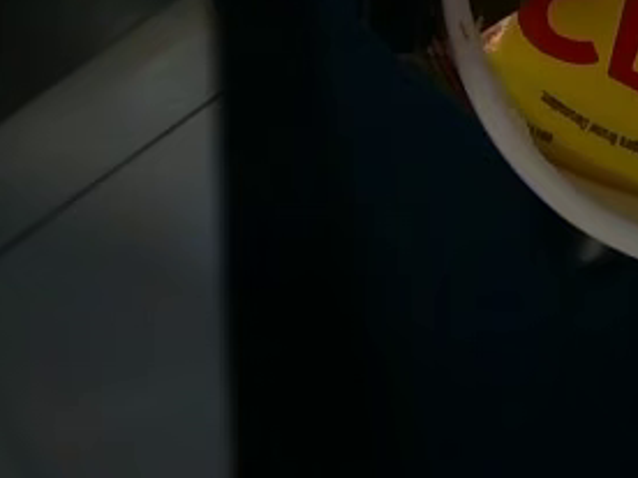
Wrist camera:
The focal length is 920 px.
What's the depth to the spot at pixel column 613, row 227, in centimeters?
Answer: 10.6 cm
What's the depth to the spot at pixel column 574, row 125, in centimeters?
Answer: 11.4 cm
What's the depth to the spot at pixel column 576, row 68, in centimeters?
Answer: 11.3 cm
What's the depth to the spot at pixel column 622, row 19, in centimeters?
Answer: 11.1 cm
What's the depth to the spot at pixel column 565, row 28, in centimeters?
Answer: 11.3 cm
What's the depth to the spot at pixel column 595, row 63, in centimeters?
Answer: 11.3 cm
